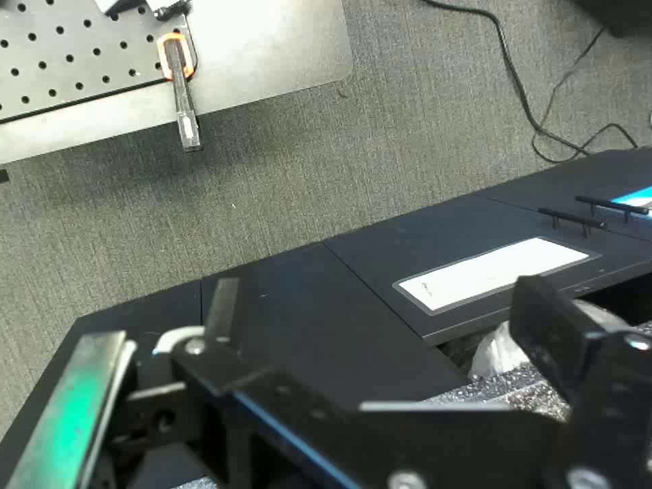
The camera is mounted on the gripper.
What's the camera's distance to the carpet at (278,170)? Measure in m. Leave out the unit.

1.280

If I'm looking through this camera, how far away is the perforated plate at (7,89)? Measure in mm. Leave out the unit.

461

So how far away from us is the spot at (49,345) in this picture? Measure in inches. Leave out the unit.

49.8

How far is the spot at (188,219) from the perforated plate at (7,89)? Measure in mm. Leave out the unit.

816

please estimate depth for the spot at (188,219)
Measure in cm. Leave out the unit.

127.1

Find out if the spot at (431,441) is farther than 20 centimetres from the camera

Nope.

